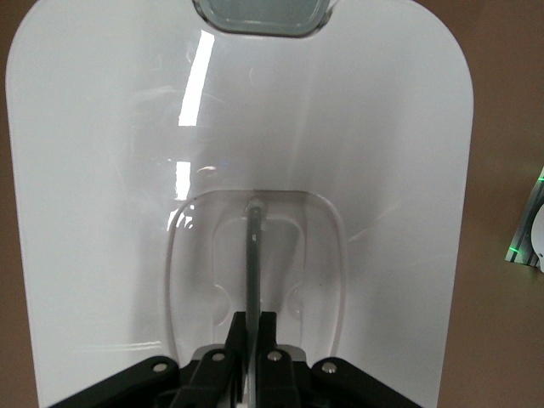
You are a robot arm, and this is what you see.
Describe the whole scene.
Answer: A large, glossy white panel with rounded corners lies on a brown surface, with a grey rounded shape at its top edge. A clear plastic piece with a thin upright bar is over the panel, and black gripper fingers reach in from the bottom. Part of a dark and white object with green marks shows at the right edge.
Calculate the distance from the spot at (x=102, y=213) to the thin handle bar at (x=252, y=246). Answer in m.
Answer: Straight line: 0.086 meters.
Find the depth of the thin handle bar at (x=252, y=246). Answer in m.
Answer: Depth: 0.187 meters.
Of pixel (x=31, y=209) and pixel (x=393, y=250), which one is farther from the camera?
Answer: Pixel (x=393, y=250), it's more distant.
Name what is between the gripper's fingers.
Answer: A thin, upright greyish bar.
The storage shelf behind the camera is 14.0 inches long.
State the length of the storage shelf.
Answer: The storage shelf is 14.0 inches long.
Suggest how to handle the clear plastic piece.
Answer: Grip gently to avoid scratching it.
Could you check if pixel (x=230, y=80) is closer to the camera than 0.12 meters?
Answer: No.
